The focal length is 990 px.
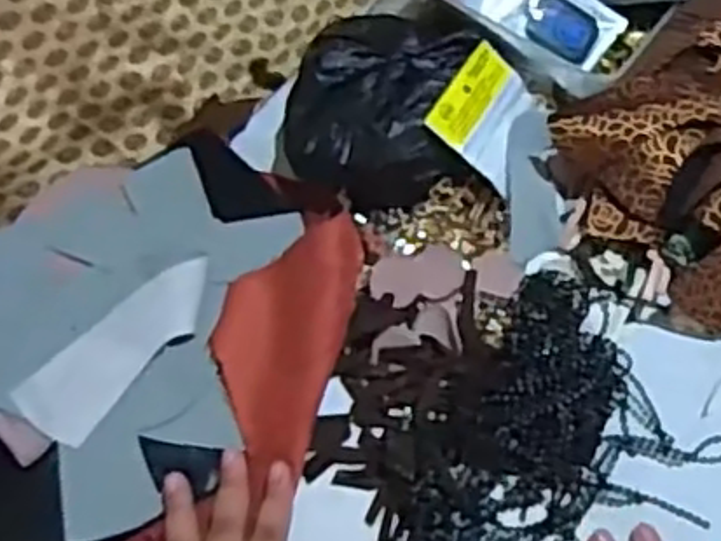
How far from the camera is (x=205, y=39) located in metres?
0.78

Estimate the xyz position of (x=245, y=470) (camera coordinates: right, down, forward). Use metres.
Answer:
(-0.065, 0.118, 0.638)

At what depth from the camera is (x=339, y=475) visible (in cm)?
63.8

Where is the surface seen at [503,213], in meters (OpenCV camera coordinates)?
(0.097, -0.038, 0.666)

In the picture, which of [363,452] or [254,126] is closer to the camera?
[363,452]

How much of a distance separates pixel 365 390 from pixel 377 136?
161 millimetres

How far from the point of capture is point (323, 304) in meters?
0.64

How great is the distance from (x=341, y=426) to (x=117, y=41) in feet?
1.01

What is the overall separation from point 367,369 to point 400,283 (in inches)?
2.28

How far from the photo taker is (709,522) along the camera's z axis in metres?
0.59

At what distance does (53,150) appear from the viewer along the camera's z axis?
0.76 m

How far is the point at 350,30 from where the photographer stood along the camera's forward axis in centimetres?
68.3

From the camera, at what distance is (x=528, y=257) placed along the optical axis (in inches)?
25.56

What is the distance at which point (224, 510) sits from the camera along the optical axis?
0.63 metres

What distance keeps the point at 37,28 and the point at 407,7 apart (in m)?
0.26

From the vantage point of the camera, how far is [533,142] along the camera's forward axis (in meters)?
0.66

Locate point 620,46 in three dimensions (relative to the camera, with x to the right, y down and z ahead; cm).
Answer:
(18.6, -16.1, 68.3)

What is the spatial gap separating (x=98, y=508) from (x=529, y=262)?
29.4cm

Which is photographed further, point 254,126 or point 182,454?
point 254,126

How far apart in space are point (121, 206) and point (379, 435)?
0.24m
